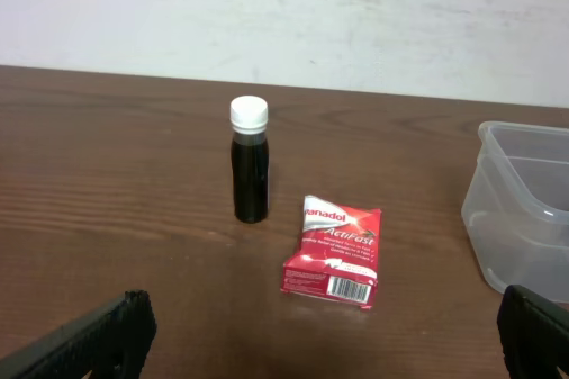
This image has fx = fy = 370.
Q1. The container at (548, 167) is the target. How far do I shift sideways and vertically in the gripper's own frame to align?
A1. 21 cm to the right, 7 cm down

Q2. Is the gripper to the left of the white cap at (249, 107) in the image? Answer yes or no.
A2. no

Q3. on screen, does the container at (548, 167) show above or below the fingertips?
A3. above

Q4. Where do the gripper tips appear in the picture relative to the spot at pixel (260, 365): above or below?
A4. above

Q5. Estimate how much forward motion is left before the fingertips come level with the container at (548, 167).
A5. 23 cm

